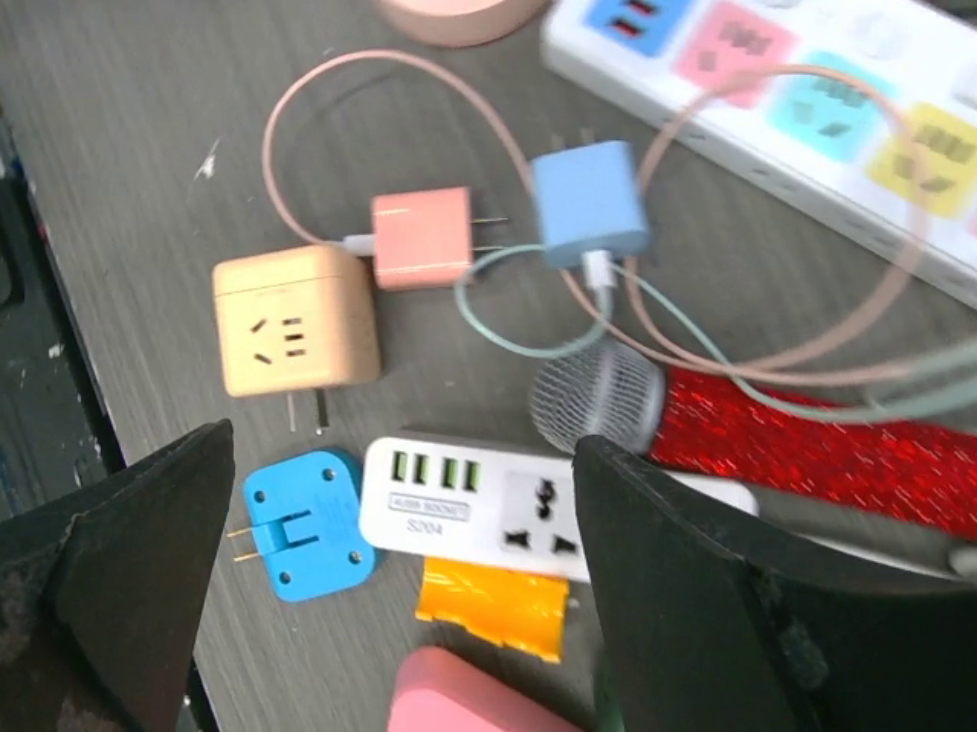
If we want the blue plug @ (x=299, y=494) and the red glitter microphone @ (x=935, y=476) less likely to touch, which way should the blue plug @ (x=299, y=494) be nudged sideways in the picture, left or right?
Left

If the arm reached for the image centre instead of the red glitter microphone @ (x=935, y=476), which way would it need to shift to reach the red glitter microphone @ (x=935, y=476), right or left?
Right

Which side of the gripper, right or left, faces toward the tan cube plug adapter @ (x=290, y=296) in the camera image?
Left

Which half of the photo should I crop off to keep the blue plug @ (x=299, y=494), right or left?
Right

